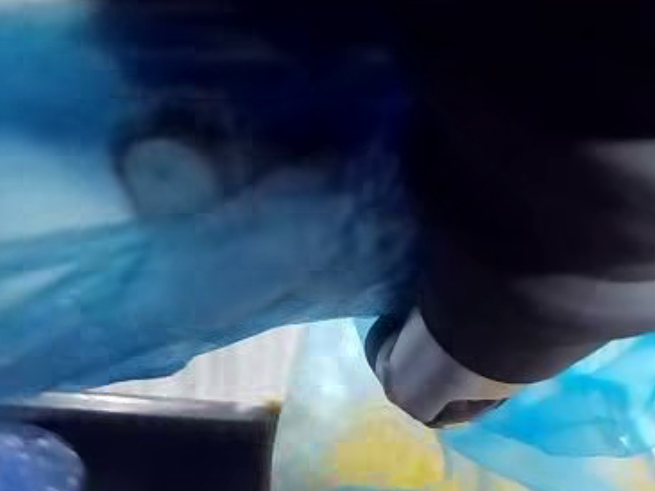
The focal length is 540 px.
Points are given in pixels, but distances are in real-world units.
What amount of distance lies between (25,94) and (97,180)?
0.62 inches

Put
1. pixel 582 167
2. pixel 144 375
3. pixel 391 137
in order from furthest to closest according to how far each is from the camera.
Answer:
pixel 144 375 > pixel 391 137 > pixel 582 167

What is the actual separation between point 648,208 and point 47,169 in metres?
0.088

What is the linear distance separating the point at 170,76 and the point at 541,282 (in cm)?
6.3

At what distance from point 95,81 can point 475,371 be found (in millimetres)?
74

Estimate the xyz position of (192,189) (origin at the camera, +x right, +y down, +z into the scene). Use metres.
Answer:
(-0.021, -0.008, 0.094)

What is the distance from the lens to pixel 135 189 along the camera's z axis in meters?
0.096

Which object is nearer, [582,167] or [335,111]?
[582,167]

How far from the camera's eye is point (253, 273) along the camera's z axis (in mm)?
95

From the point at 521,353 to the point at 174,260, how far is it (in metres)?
0.059

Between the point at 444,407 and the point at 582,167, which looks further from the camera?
the point at 444,407

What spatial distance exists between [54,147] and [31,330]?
0.098 ft

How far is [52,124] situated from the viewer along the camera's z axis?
0.097 m

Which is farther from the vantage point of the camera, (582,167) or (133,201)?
(133,201)

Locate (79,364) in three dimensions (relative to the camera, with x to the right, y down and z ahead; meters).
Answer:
(-0.043, 0.022, 0.104)

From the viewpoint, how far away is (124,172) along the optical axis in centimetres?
9.6

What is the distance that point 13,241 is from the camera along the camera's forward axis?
0.097 meters

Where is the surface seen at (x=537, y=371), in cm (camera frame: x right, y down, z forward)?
(3.4, 2.1, 8.3)

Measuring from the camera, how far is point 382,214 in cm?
8.6

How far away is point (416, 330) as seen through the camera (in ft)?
0.301

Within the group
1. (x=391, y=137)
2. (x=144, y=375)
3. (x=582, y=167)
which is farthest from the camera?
(x=144, y=375)

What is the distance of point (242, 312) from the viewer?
3.90 inches

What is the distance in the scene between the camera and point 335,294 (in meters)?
0.097
